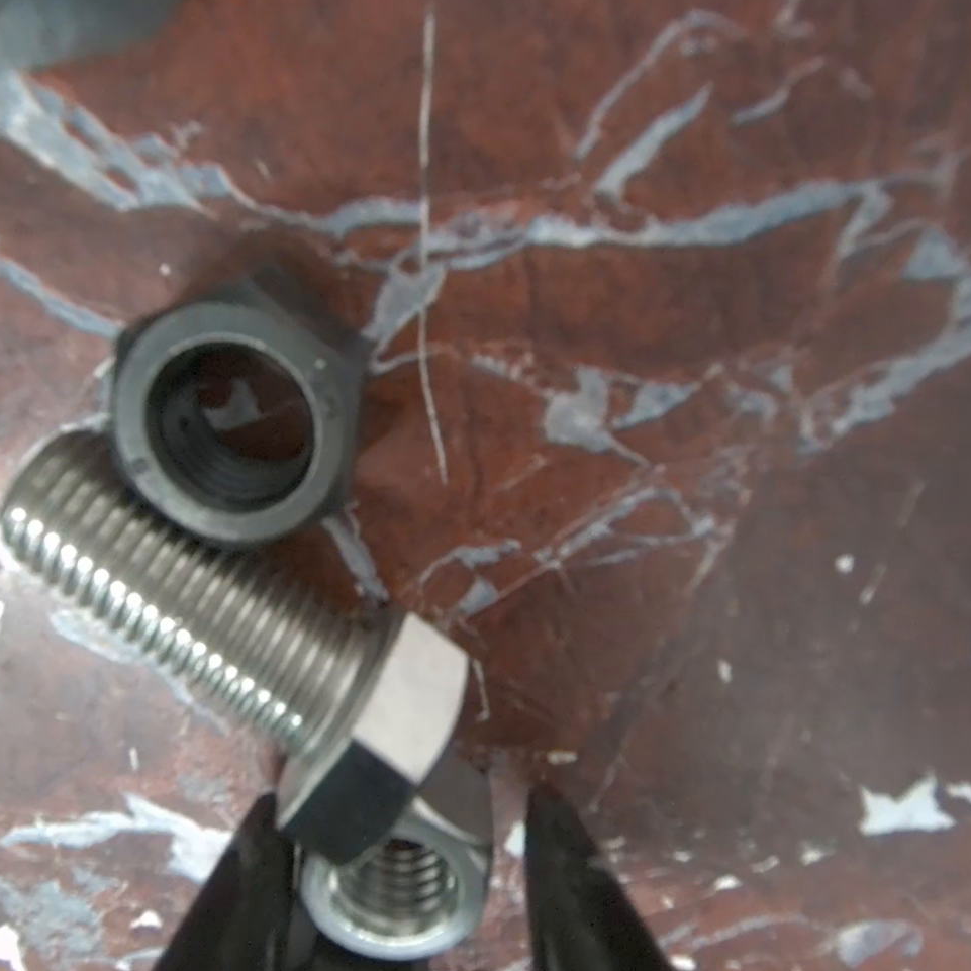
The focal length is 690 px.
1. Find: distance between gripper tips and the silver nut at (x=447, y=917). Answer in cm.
approx 1.2 cm
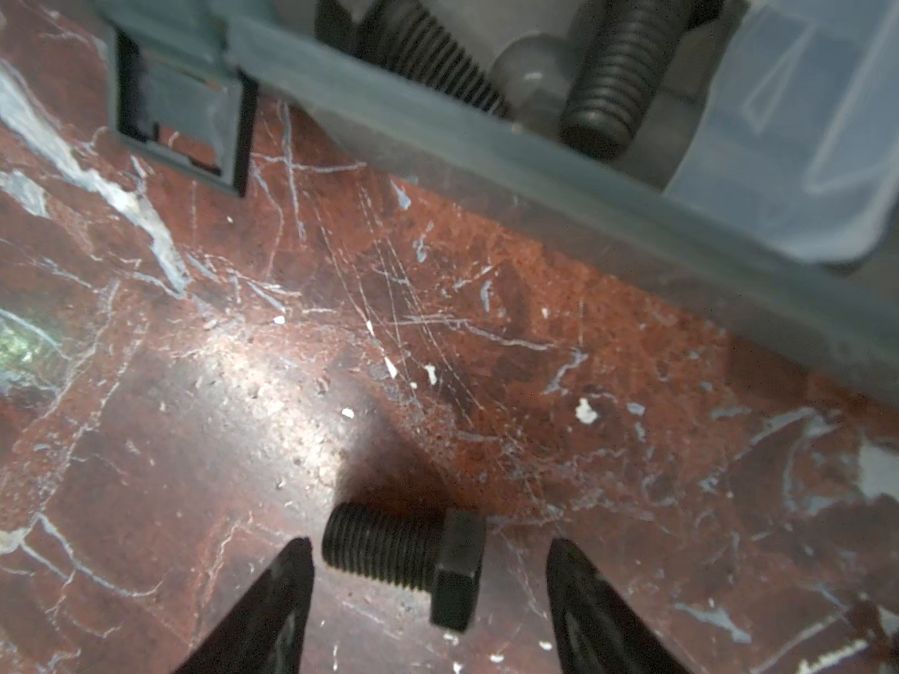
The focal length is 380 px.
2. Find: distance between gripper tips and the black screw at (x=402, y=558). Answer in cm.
approx 0.5 cm
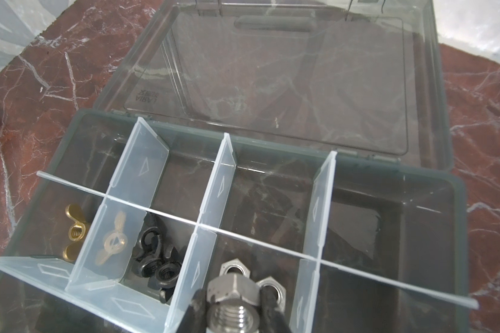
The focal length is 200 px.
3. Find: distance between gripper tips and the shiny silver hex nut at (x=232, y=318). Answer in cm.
approx 1.1 cm
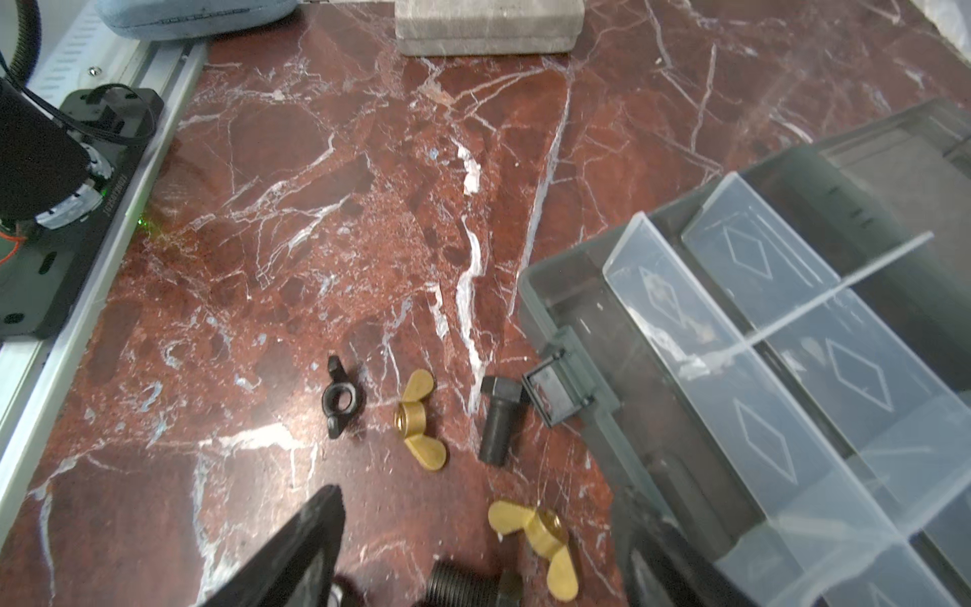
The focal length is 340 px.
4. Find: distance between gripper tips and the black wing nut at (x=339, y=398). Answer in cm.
approx 12.4 cm
